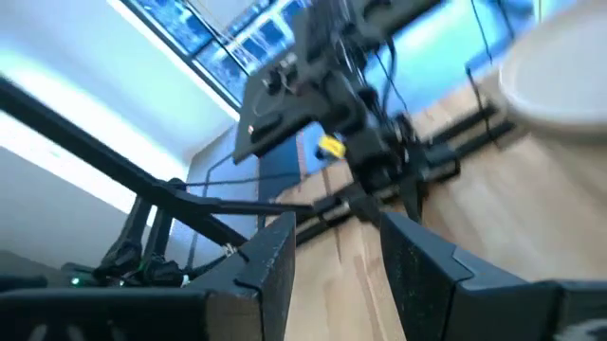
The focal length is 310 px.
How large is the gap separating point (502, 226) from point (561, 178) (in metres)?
0.105

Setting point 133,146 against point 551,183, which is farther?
point 133,146

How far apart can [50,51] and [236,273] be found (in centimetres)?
357.9

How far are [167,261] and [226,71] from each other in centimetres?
262.3

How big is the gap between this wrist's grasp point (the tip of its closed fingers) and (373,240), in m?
0.474

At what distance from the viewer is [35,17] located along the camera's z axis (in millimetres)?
2490

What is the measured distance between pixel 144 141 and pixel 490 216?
3549 millimetres

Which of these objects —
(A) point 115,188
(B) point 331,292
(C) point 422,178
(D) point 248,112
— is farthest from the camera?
(A) point 115,188

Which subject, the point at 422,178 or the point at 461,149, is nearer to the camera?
the point at 422,178

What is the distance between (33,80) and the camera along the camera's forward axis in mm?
2577

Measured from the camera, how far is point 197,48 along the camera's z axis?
9.309 ft

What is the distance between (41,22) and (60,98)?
2.028 feet

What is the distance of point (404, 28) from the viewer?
2.377 feet

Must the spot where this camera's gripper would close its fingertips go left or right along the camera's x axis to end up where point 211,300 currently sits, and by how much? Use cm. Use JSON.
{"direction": "left", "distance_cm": 2.2}

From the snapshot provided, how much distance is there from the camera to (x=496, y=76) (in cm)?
41.3

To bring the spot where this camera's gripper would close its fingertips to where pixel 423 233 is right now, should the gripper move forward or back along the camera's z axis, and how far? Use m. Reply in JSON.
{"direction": "back", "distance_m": 0.025}

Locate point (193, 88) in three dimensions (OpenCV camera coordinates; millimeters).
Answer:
(-1160, -824, 3074)

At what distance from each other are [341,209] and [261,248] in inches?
12.59

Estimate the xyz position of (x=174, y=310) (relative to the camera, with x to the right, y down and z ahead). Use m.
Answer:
(-0.015, 0.016, 0.035)

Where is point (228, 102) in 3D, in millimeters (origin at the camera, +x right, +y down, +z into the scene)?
(-845, -713, 3226)

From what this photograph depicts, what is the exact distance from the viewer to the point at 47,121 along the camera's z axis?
1.381ft

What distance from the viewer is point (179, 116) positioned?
10.618 feet

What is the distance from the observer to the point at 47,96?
8.593 ft

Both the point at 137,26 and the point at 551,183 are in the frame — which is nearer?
the point at 551,183

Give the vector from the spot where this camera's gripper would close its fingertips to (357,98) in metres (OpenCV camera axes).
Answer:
(0.047, -0.104, 0.257)

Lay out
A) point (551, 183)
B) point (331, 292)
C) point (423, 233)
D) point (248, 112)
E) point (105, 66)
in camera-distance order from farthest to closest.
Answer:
1. point (105, 66)
2. point (248, 112)
3. point (331, 292)
4. point (551, 183)
5. point (423, 233)

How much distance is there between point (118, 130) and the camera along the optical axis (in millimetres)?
3094
